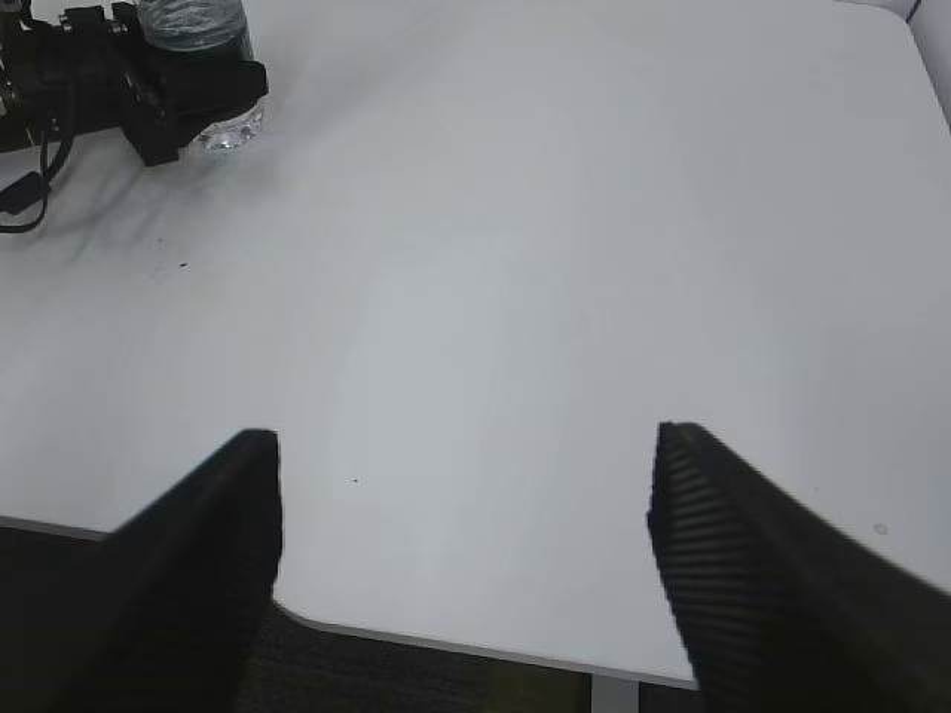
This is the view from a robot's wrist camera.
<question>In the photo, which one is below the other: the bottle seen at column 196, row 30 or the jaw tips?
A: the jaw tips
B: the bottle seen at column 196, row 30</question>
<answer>A</answer>
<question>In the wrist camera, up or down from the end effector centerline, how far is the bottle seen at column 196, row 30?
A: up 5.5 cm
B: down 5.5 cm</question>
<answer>A</answer>
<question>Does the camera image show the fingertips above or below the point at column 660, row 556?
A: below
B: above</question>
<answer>B</answer>
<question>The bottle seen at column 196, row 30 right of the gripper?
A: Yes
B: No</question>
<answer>B</answer>
